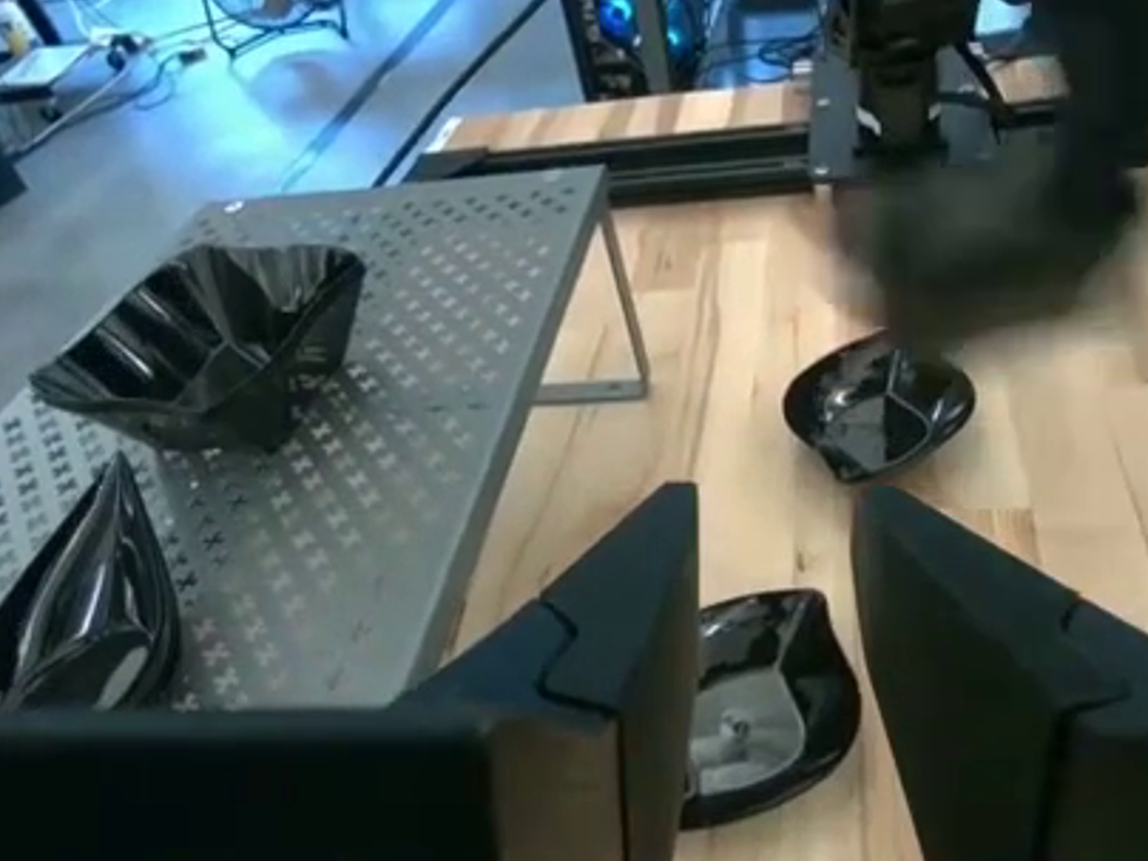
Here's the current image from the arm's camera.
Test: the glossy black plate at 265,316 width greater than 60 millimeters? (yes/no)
yes
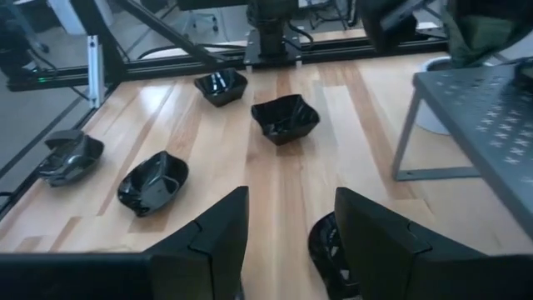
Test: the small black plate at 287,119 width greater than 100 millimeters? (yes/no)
no
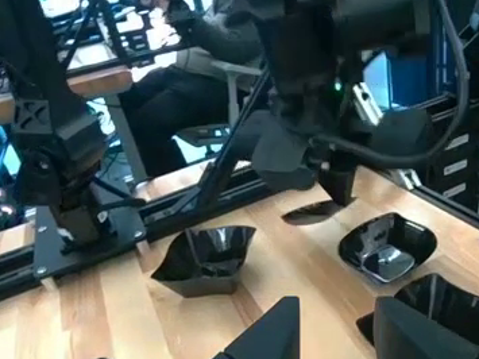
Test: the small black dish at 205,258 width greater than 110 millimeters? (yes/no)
no
